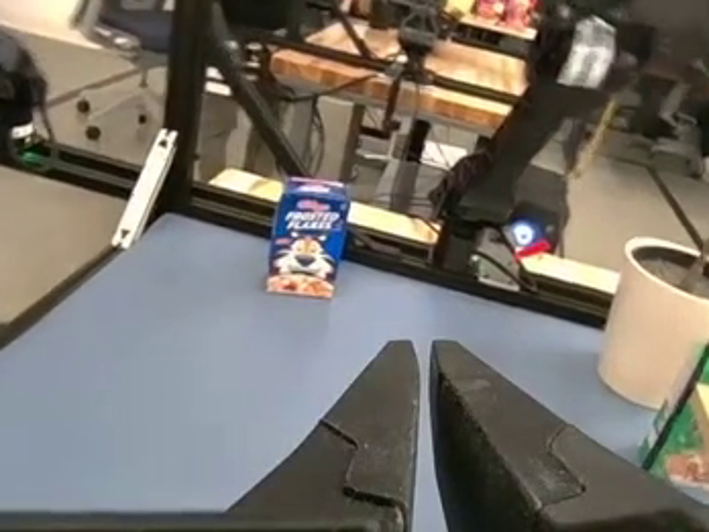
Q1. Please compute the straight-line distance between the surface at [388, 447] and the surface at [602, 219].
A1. around 382.0 cm

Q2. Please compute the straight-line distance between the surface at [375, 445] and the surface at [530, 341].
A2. around 70.7 cm

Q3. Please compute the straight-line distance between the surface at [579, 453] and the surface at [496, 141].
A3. around 63.2 cm

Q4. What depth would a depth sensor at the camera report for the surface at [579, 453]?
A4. around 6.8 cm

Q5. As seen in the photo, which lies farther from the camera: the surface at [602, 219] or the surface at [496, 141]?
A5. the surface at [602, 219]

